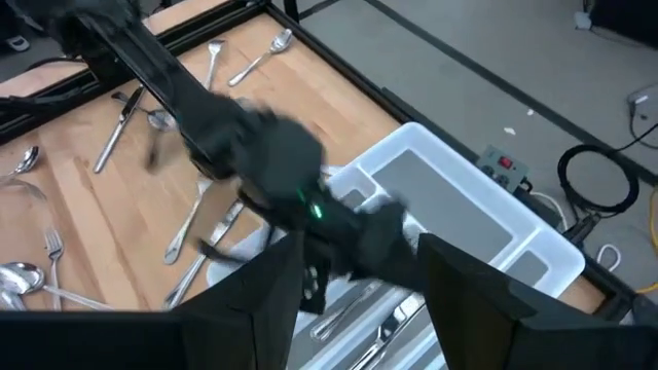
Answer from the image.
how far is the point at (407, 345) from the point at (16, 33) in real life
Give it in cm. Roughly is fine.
about 257 cm

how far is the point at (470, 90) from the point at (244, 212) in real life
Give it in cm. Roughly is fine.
about 161 cm

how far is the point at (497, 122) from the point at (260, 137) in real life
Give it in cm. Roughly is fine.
about 166 cm

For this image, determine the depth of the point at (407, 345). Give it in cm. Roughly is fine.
about 41 cm

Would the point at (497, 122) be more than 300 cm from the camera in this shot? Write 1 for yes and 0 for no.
0

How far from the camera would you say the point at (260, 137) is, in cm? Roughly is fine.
about 26 cm

